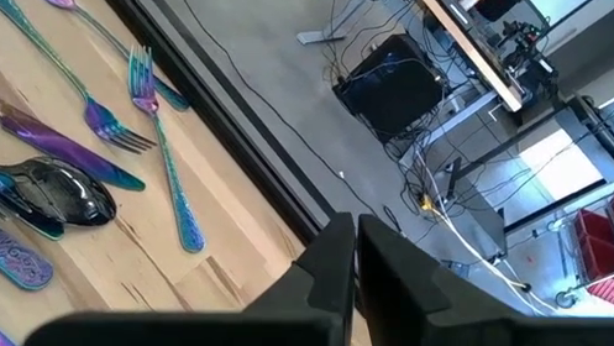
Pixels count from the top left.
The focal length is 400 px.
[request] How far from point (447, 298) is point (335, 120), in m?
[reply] 2.19 m
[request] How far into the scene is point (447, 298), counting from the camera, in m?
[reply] 0.06 m
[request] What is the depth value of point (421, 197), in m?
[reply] 2.39 m
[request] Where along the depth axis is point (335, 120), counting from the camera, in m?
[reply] 2.23 m
